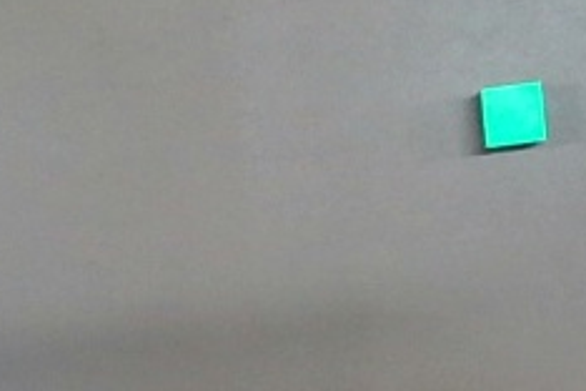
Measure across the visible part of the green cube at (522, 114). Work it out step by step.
Real size ≈ 3.7 cm
Endpoints: (482, 120), (544, 111)
Size in pixels = √((544 - 482)² + (120 - 111)²) = 63 px
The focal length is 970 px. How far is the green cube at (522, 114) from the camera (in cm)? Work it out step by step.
Distance from the camera = focal length · real size / size in pixels = 970 · 3.7 / 63 = 57.0 cm
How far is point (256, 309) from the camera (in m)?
0.64
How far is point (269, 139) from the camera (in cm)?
62.0
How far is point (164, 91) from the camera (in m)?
0.62
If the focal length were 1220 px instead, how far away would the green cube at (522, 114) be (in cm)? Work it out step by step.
Distance from the camera = focal length · real size / size in pixels = 1220 · 3.7 / 63 = 71.7 cm
